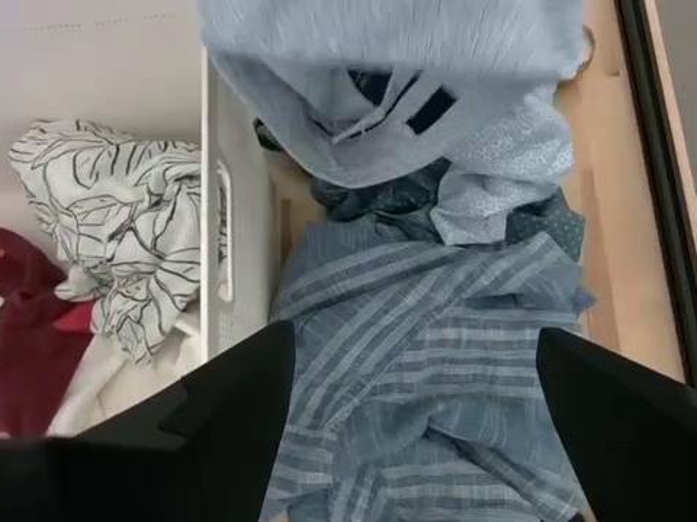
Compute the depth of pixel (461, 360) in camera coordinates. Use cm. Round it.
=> 36cm
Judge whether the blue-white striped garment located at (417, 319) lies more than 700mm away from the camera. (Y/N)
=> N
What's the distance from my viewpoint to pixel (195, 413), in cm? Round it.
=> 6cm
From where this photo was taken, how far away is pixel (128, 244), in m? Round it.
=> 0.34m
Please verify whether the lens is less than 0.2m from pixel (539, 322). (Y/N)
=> N
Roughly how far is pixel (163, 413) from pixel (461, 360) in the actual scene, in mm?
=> 325mm
